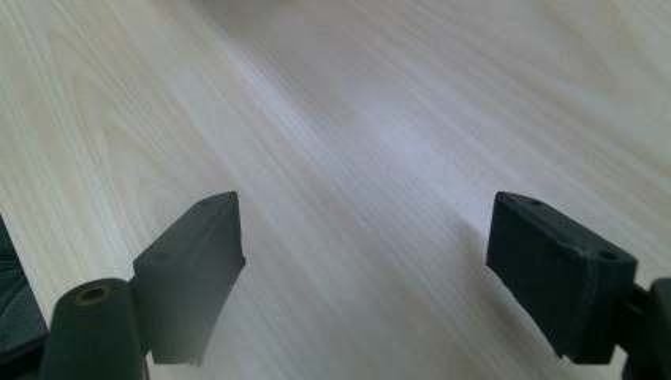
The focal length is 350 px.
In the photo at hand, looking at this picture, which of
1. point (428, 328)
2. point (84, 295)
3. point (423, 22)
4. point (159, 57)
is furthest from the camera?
point (159, 57)

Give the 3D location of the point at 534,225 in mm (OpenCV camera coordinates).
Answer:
(45, 8, 77)

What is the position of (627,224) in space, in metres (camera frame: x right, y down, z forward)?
(0.099, 0.012, 0.115)

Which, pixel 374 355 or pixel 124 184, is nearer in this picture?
pixel 374 355

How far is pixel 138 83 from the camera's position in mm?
175

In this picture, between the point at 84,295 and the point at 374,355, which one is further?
the point at 374,355

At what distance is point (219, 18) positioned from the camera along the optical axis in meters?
0.173

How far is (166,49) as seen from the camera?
176mm

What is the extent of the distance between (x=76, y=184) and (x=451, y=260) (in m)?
0.179

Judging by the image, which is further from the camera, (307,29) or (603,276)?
(307,29)

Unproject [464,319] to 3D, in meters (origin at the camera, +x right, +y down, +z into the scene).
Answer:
(0.045, 0.045, 0.120)

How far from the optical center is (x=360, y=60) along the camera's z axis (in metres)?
0.151

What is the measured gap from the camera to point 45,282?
16.1cm

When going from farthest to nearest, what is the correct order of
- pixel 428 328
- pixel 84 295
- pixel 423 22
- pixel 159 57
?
pixel 159 57, pixel 423 22, pixel 428 328, pixel 84 295

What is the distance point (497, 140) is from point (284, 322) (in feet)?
0.354

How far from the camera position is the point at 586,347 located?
67mm

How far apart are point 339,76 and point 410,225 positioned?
0.235 feet

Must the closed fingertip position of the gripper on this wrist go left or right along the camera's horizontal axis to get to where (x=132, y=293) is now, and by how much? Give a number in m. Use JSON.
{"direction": "left", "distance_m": 0.046}

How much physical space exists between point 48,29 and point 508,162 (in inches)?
10.07

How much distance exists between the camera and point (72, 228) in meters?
0.165

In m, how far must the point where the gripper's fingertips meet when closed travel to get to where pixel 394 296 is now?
0.038

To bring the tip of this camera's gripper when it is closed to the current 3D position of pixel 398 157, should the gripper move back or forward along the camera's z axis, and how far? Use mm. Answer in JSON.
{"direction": "forward", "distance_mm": 25}

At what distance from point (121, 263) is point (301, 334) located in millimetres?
90

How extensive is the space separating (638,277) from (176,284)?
0.451 feet

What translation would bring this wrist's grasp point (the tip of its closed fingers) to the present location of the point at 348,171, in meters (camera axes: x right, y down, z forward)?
(-0.003, -0.014, 0.028)

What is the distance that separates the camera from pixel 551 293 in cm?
7.3

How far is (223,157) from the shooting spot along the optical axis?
0.508ft
